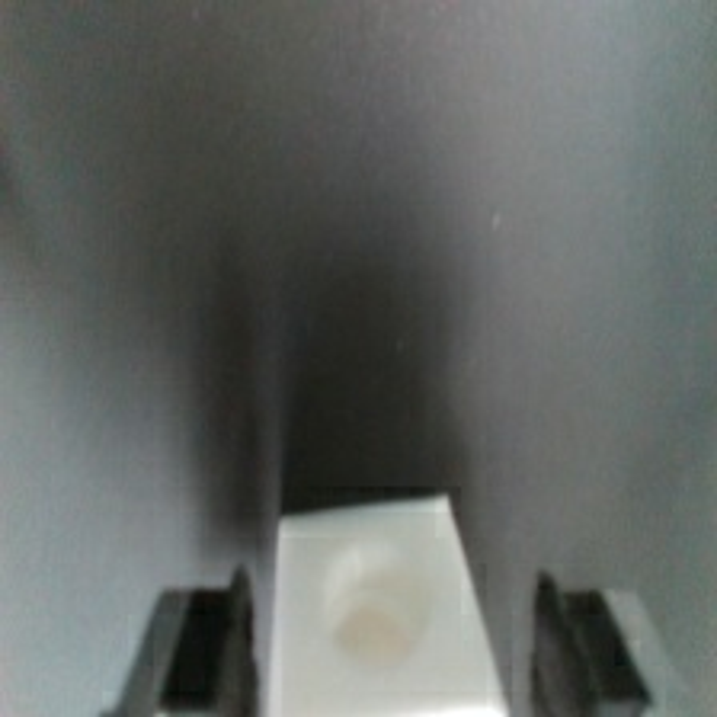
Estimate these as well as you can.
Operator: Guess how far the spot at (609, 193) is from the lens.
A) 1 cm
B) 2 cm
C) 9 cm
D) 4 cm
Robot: C
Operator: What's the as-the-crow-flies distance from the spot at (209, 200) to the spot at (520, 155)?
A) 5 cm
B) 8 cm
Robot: A
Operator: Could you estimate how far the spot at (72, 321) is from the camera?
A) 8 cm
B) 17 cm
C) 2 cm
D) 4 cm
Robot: A
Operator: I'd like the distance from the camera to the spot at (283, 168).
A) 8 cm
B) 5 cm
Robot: A
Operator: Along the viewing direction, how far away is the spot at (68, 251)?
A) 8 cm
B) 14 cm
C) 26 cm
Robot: A
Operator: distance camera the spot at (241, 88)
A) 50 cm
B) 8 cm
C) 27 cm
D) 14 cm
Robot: B
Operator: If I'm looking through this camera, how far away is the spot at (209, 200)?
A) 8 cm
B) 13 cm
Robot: A
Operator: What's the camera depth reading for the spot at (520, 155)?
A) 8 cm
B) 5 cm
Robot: A
